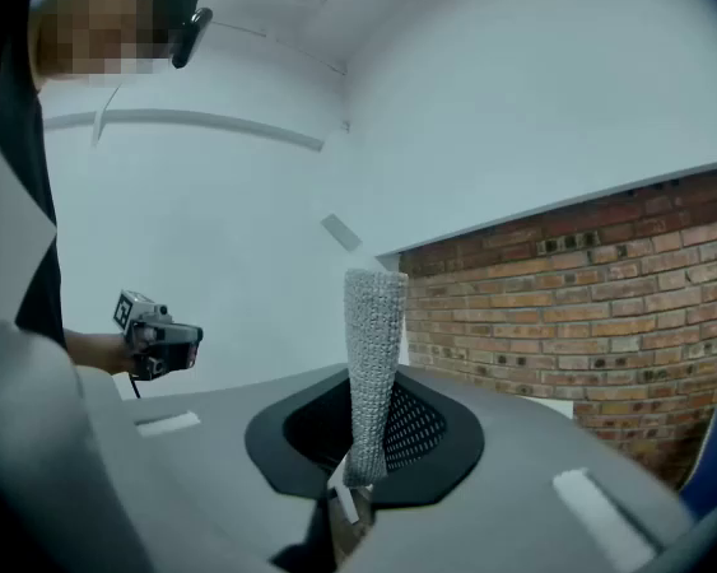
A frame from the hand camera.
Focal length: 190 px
**Question:** What is the distance between the camera and the point at (x=298, y=349), in meters?
**Answer:** 0.867

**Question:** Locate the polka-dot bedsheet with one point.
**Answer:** not in this picture

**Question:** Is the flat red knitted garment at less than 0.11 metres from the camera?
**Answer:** not in view

**Question:** Give the pixel coordinates of the grey knitted cloth.
**Answer:** (x=373, y=358)

